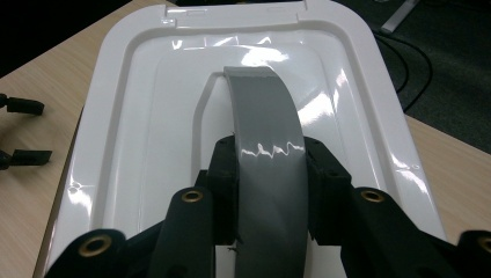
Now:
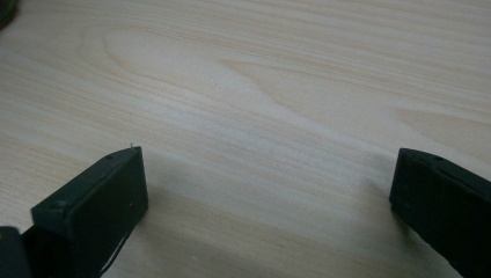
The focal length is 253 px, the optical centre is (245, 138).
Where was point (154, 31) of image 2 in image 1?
out of view
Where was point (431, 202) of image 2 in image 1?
on the gripper
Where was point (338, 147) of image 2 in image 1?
out of view
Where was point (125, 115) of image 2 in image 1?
out of view
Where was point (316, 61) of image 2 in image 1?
out of view
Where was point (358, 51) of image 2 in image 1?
out of view
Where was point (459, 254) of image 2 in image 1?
on the gripper
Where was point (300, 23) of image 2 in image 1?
out of view
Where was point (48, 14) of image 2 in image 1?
out of view
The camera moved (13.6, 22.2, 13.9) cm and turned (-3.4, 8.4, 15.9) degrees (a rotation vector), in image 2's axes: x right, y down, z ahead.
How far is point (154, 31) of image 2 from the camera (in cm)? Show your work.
Same point in image 1: out of view, so can't triangulate
Depth by eye: about 13.9 cm
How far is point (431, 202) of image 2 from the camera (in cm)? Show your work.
Same point in image 1: it moves with the camera, so can't triangulate
Depth by eye: about 6.9 cm
